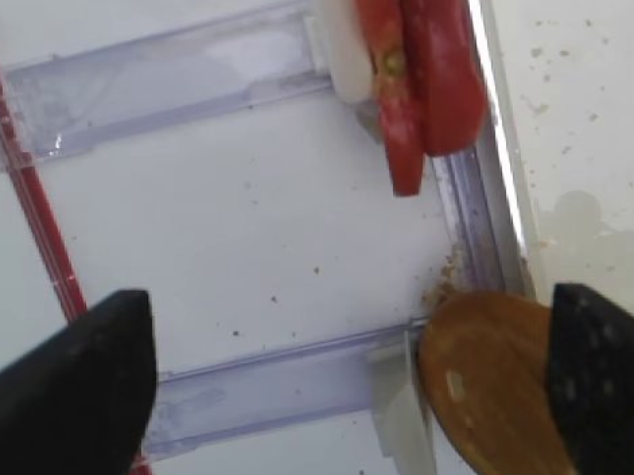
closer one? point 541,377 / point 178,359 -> point 541,377
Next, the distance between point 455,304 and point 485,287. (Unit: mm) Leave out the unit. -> 35
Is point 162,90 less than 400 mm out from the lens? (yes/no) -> Yes
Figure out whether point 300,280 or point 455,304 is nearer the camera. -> point 455,304
